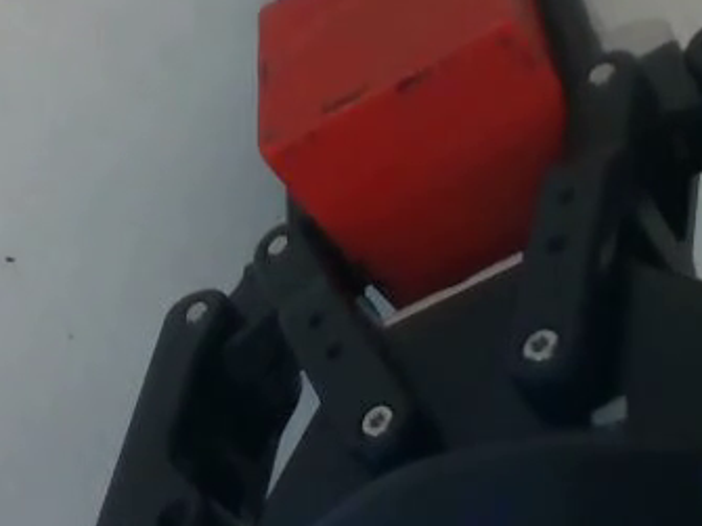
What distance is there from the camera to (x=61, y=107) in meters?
0.339

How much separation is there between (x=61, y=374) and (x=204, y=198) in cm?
8.2

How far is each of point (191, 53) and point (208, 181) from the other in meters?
0.041

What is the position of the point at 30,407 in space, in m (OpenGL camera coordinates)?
(-0.103, -0.047, -0.407)

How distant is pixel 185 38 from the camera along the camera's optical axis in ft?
1.082

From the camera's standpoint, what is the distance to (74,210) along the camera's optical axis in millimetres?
361

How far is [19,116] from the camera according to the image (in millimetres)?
340

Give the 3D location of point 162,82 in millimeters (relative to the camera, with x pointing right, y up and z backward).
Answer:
(-50, 48, -337)

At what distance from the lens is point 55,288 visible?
377 millimetres

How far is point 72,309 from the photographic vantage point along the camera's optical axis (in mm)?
383

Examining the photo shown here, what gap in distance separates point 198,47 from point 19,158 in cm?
6.1

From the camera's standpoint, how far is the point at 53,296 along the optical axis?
1.245 ft

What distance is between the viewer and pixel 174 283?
1.249ft

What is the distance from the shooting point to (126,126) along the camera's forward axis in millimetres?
344

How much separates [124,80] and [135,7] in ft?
0.071

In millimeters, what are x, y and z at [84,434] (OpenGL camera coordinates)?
(-88, -57, -417)
